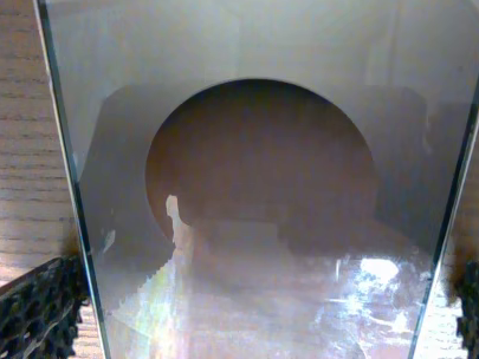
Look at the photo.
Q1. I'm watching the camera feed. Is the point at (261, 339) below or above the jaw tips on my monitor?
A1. below

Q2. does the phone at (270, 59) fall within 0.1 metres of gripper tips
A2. yes

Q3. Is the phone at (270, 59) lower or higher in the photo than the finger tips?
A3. higher

